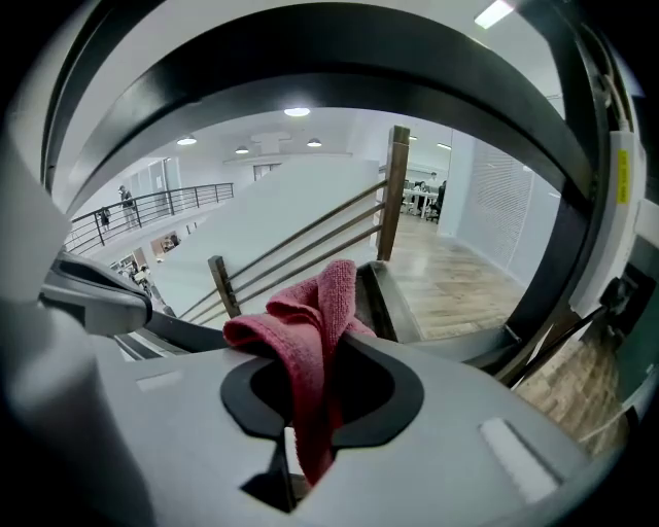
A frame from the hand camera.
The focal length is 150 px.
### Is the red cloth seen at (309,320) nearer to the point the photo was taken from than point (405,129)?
Yes

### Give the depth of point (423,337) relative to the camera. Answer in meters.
0.70 m

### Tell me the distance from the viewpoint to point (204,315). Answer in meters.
2.14 m

